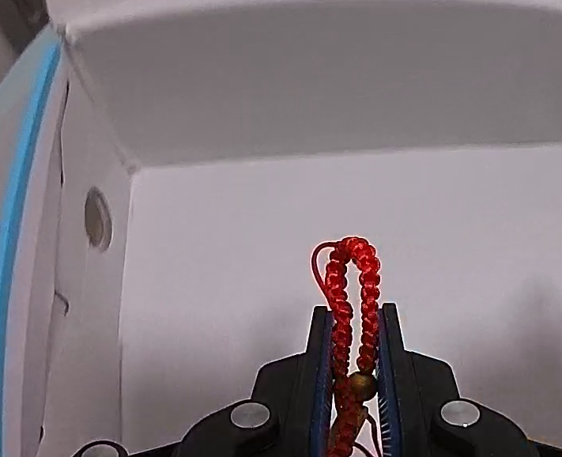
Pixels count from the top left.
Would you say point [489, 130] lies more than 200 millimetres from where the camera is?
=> yep
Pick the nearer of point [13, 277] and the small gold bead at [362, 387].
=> the small gold bead at [362, 387]
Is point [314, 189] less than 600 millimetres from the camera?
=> yep
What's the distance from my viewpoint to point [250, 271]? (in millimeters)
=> 274 millimetres
